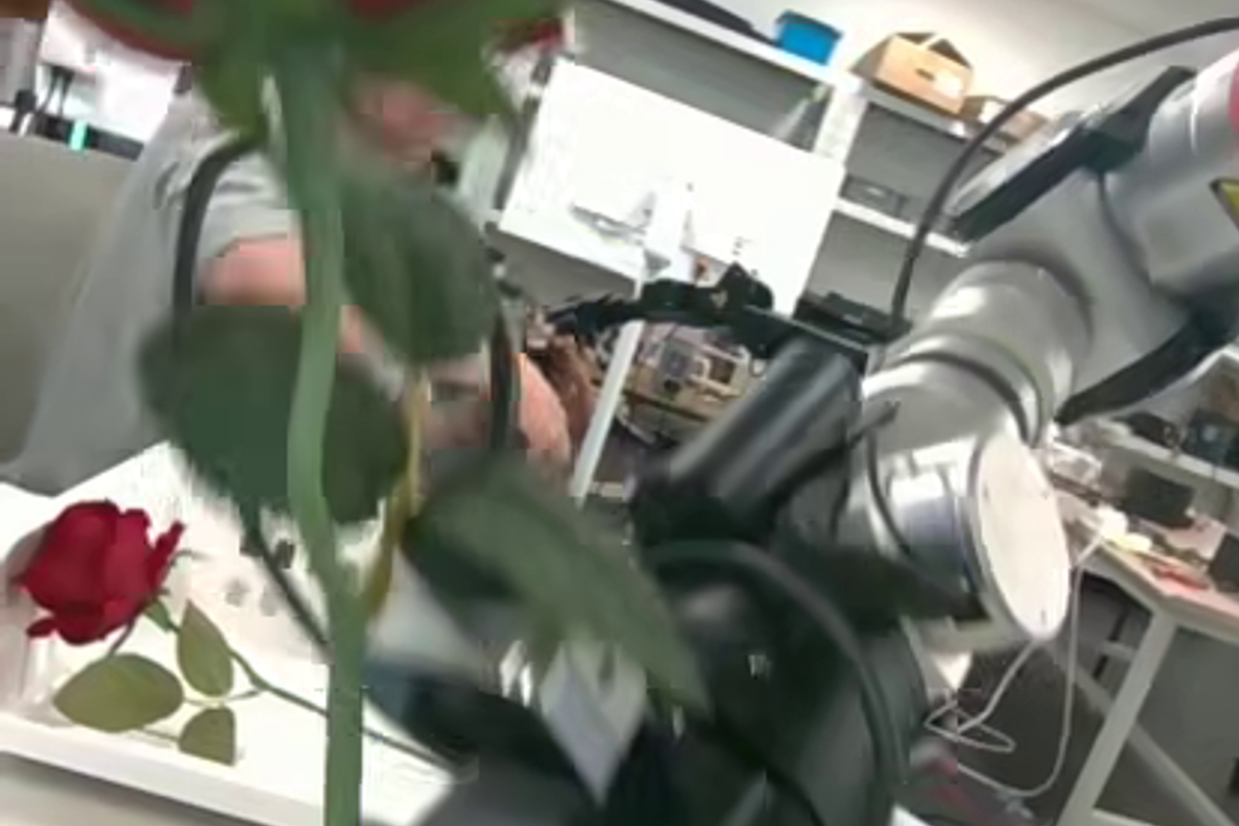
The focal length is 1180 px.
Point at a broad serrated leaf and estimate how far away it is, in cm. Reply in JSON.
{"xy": [112, 692], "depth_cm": 64.6}
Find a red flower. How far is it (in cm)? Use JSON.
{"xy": [91, 573], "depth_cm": 65.5}
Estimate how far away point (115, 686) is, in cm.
64.8
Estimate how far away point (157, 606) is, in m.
0.719
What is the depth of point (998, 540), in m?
0.332
